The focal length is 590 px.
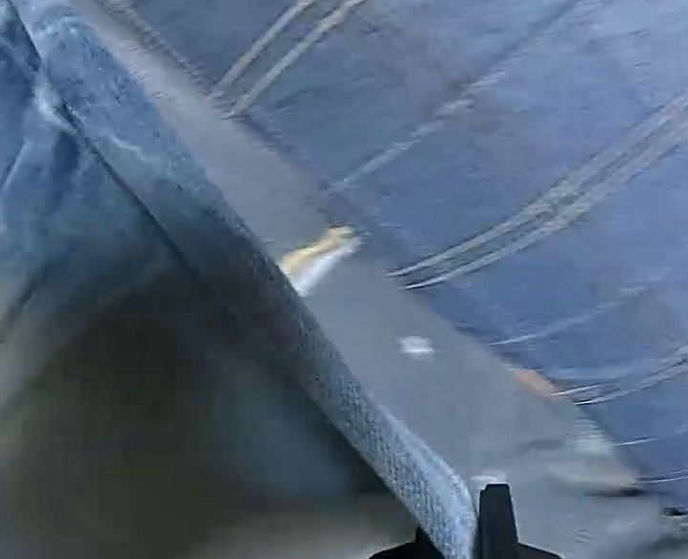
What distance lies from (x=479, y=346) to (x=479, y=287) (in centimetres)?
4.9

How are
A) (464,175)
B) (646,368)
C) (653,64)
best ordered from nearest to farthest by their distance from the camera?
(653,64), (464,175), (646,368)

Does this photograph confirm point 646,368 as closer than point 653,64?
No

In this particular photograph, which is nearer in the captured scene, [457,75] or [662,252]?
[457,75]

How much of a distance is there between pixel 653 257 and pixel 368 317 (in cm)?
16.8

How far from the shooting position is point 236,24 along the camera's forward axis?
254 millimetres

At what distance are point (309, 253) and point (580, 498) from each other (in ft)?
0.818

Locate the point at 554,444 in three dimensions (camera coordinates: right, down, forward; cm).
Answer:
(14.0, 11.1, 36.8)

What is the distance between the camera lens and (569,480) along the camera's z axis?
361 mm

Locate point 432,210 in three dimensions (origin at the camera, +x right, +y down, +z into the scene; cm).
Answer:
(4.6, -3.7, 31.0)

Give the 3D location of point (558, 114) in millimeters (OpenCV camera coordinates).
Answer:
(100, -82, 264)

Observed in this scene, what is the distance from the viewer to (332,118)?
0.926 feet

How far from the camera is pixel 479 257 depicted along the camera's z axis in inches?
12.82

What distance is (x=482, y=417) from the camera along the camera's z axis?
0.331 m

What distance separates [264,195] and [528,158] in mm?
131

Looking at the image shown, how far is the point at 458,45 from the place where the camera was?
0.818 ft

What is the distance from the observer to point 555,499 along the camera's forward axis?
1.114 ft

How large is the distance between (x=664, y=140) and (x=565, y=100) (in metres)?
0.059

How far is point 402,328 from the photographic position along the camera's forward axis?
32.4 cm

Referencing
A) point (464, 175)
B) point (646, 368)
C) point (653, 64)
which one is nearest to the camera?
point (653, 64)

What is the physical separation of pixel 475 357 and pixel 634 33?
21.5cm

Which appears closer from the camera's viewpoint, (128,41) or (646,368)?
(128,41)

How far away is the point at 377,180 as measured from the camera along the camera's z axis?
304 millimetres
